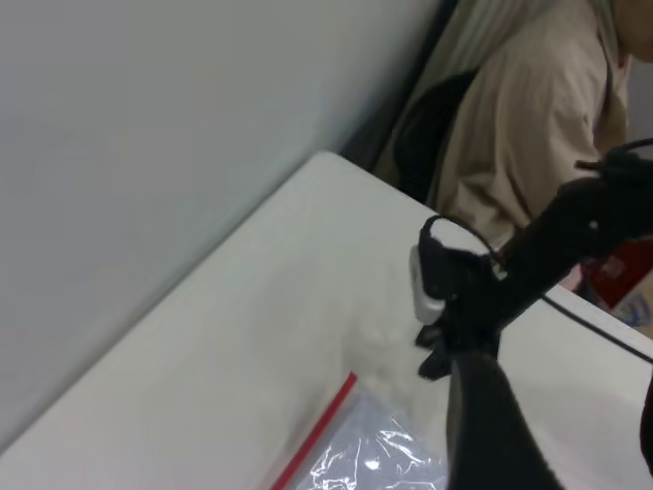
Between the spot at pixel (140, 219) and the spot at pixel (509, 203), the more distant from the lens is the spot at pixel (509, 203).
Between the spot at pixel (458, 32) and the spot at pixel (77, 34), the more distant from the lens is the spot at pixel (458, 32).
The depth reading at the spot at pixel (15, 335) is 49.6 cm.
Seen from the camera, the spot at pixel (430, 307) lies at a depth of 54.2 cm.
